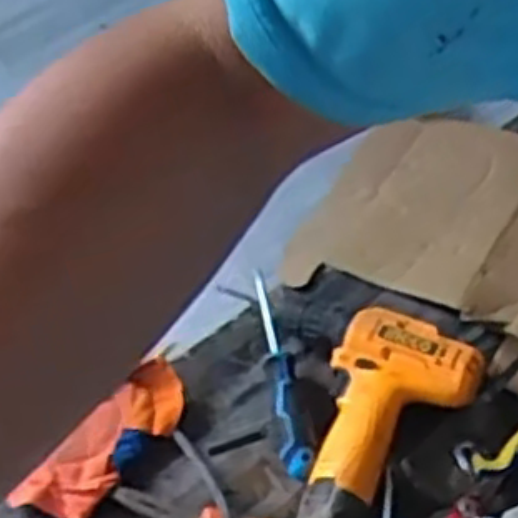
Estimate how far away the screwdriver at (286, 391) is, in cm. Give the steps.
Edges: (259, 273), (301, 481)
Physical size across the view ~ 18.3 cm
Apparent size = sqrt((301 - 259)**2 + (481 - 273)**2) = 212 px
Focal length ~ 1010 px
Distance from the camera = focal length * physical size / apparent size = 1010 * 18.3 / 212 = 87.2 cm
